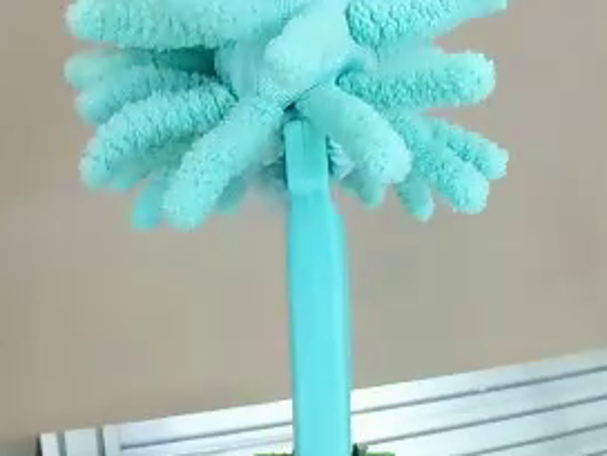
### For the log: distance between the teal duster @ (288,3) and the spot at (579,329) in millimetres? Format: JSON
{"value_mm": 468}

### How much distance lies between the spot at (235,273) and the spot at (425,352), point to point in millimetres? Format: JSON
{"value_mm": 134}

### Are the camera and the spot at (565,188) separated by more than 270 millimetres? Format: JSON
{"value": true}

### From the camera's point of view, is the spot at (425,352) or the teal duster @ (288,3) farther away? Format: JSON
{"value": "spot at (425,352)"}

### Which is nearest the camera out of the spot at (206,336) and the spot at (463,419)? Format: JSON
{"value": "spot at (206,336)"}

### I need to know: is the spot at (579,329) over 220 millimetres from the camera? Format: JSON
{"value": true}

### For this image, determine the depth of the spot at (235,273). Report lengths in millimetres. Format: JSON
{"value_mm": 457}

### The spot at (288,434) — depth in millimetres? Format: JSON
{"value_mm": 627}

